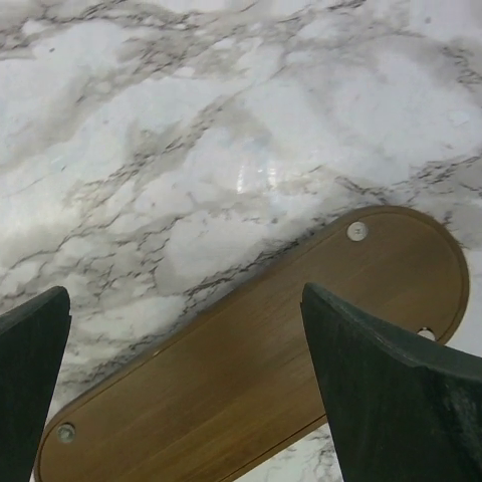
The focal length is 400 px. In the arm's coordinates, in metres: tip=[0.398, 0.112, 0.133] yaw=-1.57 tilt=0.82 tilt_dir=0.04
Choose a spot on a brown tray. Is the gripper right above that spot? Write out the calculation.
Brown tray: pixel (223, 396)
Where the gripper would land: (202, 264)
Offset right in the picture: about 0.013 m
Offset up in the picture: about -0.081 m
Picture right, in the arm's axes = (cos(yaw), sin(yaw)) = (cos(-1.57), sin(-1.57)) = (0.001, -1.000)
Picture up, in the arm's axes = (-sin(yaw), cos(yaw)) = (1.000, 0.001)
Move = offset right * picture right + offset up * picture up = 0.013 * (0.001, -1.000) + (-0.081) * (1.000, 0.001) = (-0.081, -0.013) m
Goal = tip + move = (0.398, 0.112) + (-0.081, -0.013) = (0.317, 0.099) m
Length of the move = sqrt((-0.081)^2 + (-0.013)^2) = 0.082 m
Lined up (within 0.02 m)? 0.082 >= 0.02, so no
